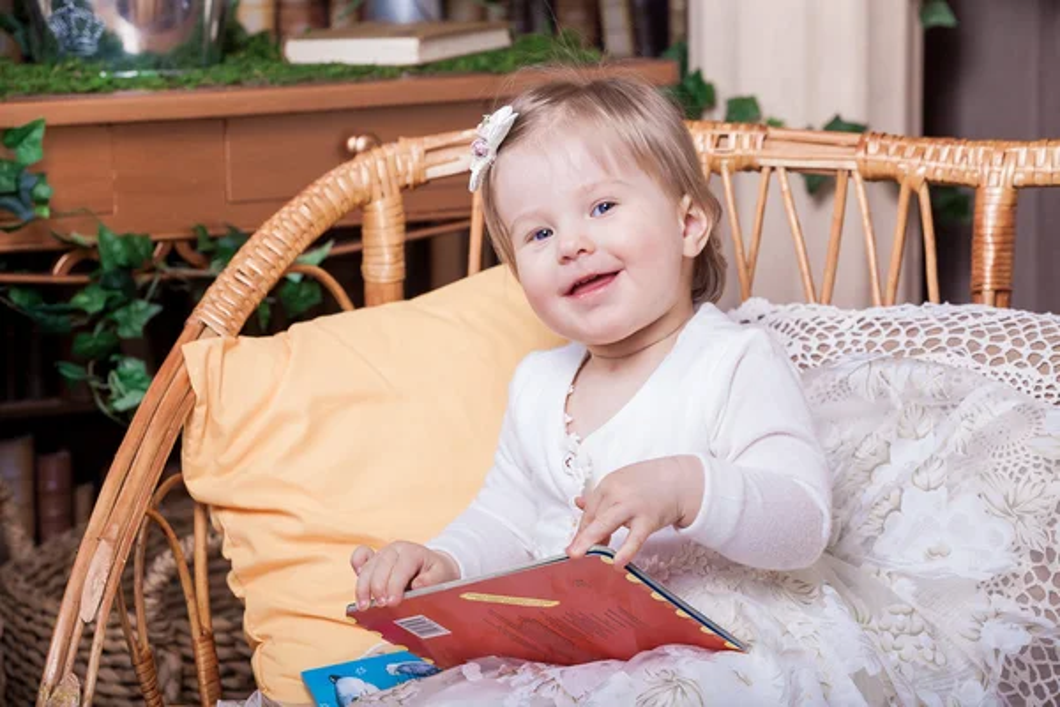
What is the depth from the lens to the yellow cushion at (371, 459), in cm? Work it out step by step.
Opposite edges: (301, 322), (301, 705)
Physical span across the view ≈ 26.7 cm
Span in pixels = 705 - 322 = 383 px
Focal length ≈ 2410 px
Depth = focal length * physical span / span in pixels = 2410 * 26.7 / 383 = 168.0 cm
